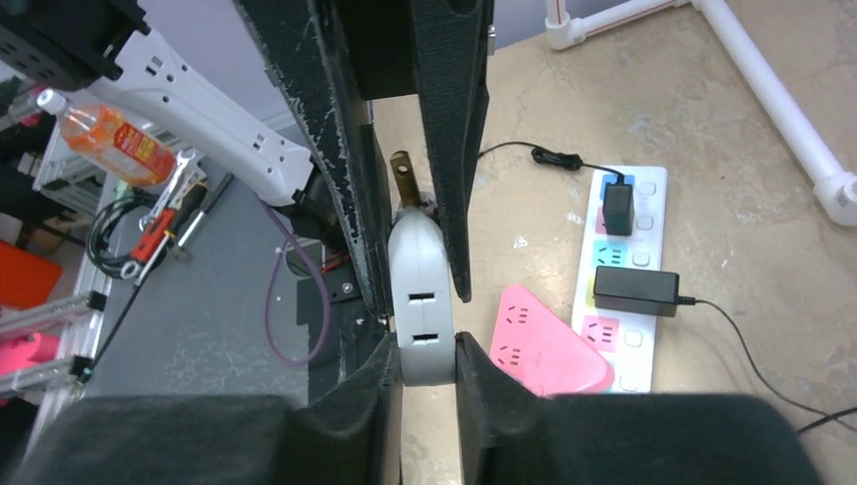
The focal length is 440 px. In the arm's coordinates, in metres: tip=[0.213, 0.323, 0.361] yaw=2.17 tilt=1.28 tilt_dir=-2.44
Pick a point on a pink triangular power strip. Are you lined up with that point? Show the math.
Pink triangular power strip: at (540, 353)
Where the gripper would land if it went straight down: (431, 326)
Offset right in the picture ≈ 0.010 m
Offset up in the picture ≈ 0.051 m (measured parallel to the ground, though from here the point appears below the landing spot)
Picture right, in the arm's axes = (cos(yaw), sin(yaw)) = (cos(2.17), sin(2.17)) = (-0.564, 0.826)
Picture up, in the arm's axes = (-sin(yaw), cos(yaw)) = (-0.826, -0.564)
Move = offset right * picture right + offset up * picture up = 0.010 * (-0.564, 0.826) + 0.051 * (-0.826, -0.564) = (-0.048, -0.021) m
Target = tip + move = (0.213, 0.323) + (-0.048, -0.021) = (0.165, 0.302) m
Distance to move = sqrt((-0.048)^2 + (-0.021)^2) = 0.052 m
Lined up (within 0.02 m)? 0.052 >= 0.02, so no
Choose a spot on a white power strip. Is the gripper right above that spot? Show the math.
White power strip: at (616, 332)
Where the gripper would land if it went straight down: (431, 326)
Offset right in the picture ≈ 0.084 m
Offset up in the picture ≈ 0.071 m
Picture right, in the arm's axes = (cos(yaw), sin(yaw)) = (cos(2.17), sin(2.17)) = (-0.564, 0.826)
Picture up, in the arm's axes = (-sin(yaw), cos(yaw)) = (-0.826, -0.564)
Move = offset right * picture right + offset up * picture up = 0.084 * (-0.564, 0.826) + 0.071 * (-0.826, -0.564) = (-0.106, 0.029) m
Target = tip + move = (0.213, 0.323) + (-0.106, 0.029) = (0.107, 0.352) m
Distance to move = sqrt((-0.106)^2 + 0.029^2) = 0.110 m
Lined up (within 0.02 m)? 0.110 >= 0.02, so no
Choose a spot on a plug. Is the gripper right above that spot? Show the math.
Plug: at (616, 209)
Where the gripper would land if it went straight down: (431, 326)
Offset right in the picture ≈ 0.100 m
Offset up in the picture ≈ 0.180 m
Picture right, in the arm's axes = (cos(yaw), sin(yaw)) = (cos(2.17), sin(2.17)) = (-0.564, 0.826)
Picture up, in the arm's axes = (-sin(yaw), cos(yaw)) = (-0.826, -0.564)
Move = offset right * picture right + offset up * picture up = 0.100 * (-0.564, 0.826) + 0.180 * (-0.826, -0.564) = (-0.205, -0.019) m
Target = tip + move = (0.213, 0.323) + (-0.205, -0.019) = (0.008, 0.304) m
Distance to move = sqrt((-0.205)^2 + (-0.019)^2) = 0.206 m
Lined up (within 0.02 m)? 0.206 >= 0.02, so no
